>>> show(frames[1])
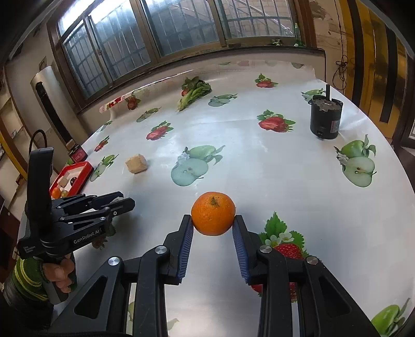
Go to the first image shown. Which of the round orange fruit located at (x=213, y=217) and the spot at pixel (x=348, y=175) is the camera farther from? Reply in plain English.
Checking the round orange fruit located at (x=213, y=217) against the spot at pixel (x=348, y=175), the farther from the camera turns out to be the spot at pixel (x=348, y=175).
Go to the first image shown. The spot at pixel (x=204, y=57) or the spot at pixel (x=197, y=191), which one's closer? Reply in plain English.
Of the spot at pixel (x=197, y=191) and the spot at pixel (x=204, y=57), nearest the camera position is the spot at pixel (x=197, y=191).
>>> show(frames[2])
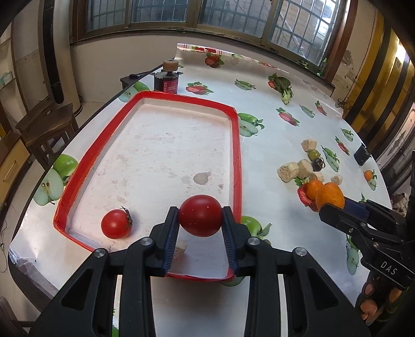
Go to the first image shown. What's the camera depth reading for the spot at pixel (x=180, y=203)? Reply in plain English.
Measured from the camera, the spot at pixel (x=180, y=203) is 21 centimeters away.
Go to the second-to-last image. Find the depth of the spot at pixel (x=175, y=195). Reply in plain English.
The estimated depth of the spot at pixel (x=175, y=195) from the camera is 22 centimeters.
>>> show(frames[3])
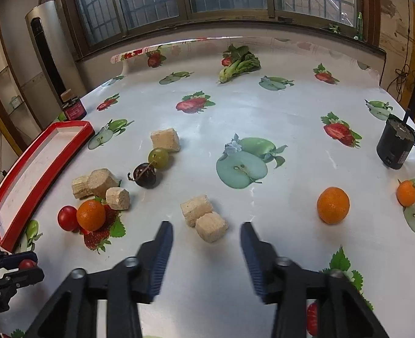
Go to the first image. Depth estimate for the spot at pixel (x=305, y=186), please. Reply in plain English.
The camera is separated from the spot at pixel (x=305, y=186) by 18 centimeters.
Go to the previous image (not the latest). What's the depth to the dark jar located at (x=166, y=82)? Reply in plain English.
The z-distance from the camera to the dark jar located at (x=166, y=82) is 31 centimeters.
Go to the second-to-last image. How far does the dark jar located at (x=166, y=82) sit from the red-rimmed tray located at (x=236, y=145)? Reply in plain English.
distance from the red-rimmed tray located at (x=236, y=145) to the dark jar located at (x=166, y=82) is roughly 21 centimeters
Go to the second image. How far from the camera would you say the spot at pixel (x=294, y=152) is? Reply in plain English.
The depth of the spot at pixel (x=294, y=152) is 30 centimeters.
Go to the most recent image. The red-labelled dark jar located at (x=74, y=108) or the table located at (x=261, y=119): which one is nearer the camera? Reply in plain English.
Comparing how far the red-labelled dark jar located at (x=74, y=108) and the table located at (x=261, y=119) are from the camera, the nearer is the table.
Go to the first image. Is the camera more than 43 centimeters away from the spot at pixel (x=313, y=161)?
No
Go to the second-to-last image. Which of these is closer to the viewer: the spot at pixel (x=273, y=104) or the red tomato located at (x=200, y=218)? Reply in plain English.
Of the two, the spot at pixel (x=273, y=104) and the red tomato located at (x=200, y=218), the one nearest the camera is the red tomato located at (x=200, y=218).
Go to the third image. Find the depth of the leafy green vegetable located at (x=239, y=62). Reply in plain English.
The leafy green vegetable located at (x=239, y=62) appears at a camera distance of 42 centimeters.
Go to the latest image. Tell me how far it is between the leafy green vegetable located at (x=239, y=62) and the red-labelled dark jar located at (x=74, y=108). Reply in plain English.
The actual distance between the leafy green vegetable located at (x=239, y=62) and the red-labelled dark jar located at (x=74, y=108) is close to 44 centimeters.
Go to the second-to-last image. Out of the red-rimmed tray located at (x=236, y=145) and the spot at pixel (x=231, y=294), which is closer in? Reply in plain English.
In the comparison between the red-rimmed tray located at (x=236, y=145) and the spot at pixel (x=231, y=294), the closer to the camera is the spot at pixel (x=231, y=294).
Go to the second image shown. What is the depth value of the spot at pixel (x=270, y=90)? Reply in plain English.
Relative to the camera, the spot at pixel (x=270, y=90) sits at a depth of 52 centimeters.
